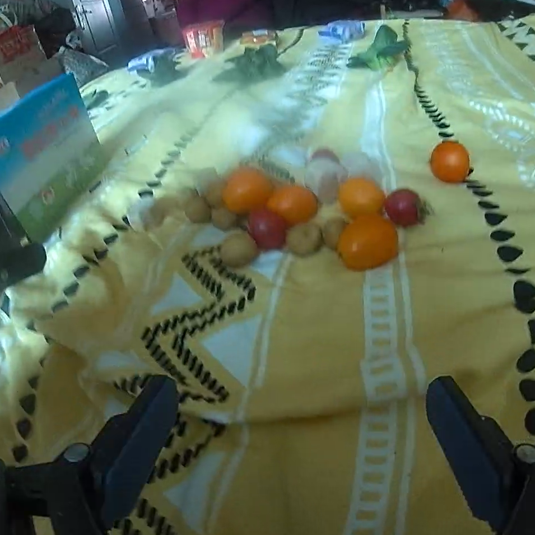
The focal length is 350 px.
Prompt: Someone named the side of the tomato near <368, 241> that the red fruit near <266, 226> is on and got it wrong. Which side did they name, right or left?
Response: Right

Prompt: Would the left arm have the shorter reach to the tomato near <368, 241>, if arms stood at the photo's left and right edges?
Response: No

